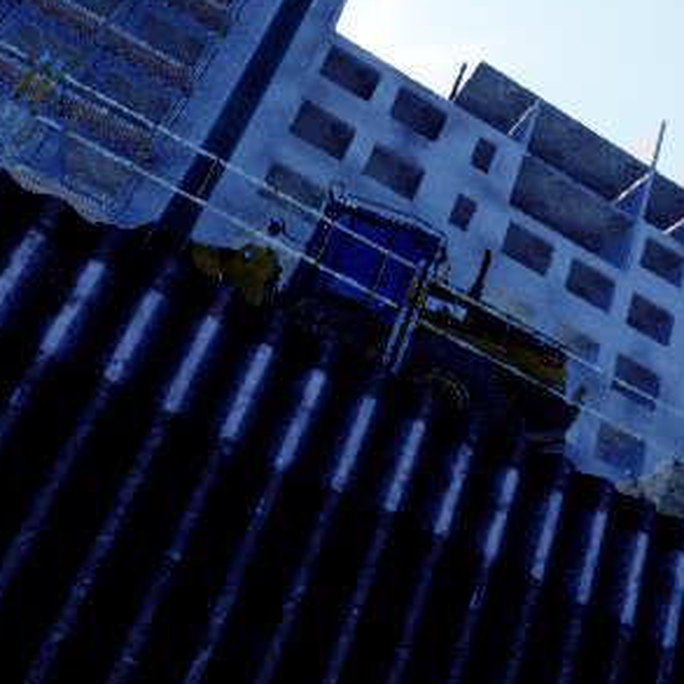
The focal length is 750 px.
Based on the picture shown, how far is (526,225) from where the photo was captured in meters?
40.2

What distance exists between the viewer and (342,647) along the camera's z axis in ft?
18.4

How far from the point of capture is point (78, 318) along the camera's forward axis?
5968mm

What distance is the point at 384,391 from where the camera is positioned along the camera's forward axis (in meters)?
6.64

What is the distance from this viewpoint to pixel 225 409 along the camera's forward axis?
6.09 meters

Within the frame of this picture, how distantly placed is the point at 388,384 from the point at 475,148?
3855cm

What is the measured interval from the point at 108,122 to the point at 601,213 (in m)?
26.8

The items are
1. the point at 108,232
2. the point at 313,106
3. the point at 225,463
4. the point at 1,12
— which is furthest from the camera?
the point at 313,106

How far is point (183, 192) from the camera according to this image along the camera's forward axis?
279 inches

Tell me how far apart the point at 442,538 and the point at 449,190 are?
1360 inches

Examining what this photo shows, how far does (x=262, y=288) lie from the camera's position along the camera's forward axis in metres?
10.9

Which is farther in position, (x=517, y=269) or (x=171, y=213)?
(x=517, y=269)

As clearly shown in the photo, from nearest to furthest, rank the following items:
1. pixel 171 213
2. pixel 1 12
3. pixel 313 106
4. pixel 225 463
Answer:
pixel 225 463 < pixel 171 213 < pixel 1 12 < pixel 313 106

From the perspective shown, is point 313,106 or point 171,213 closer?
point 171,213

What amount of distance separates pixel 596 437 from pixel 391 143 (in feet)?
59.0

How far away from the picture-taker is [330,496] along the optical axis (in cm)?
606

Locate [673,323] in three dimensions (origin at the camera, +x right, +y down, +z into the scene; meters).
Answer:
(18.33, -0.81, 41.23)

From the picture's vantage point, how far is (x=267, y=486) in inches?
233

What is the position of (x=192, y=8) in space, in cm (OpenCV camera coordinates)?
(-683, -1511, 3702)

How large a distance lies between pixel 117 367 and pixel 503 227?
3566 centimetres

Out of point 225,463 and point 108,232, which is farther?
point 108,232

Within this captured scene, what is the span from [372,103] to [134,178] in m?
13.1

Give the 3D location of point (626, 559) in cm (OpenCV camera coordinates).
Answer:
(272, 208, 683)
